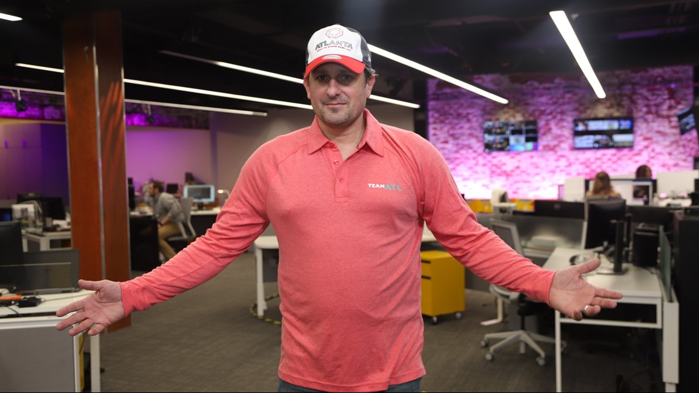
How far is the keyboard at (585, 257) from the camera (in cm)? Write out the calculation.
Edge pixels: (569, 262), (597, 253)
True size: about 21.0 cm
Size in pixels = sqrt((597 - 569)^2 + (262 - 253)^2) = 29 px
Focal length: about 610 px
Depth = focal length * true size / size in pixels = 610 * 21.0 / 29 = 441.7 cm
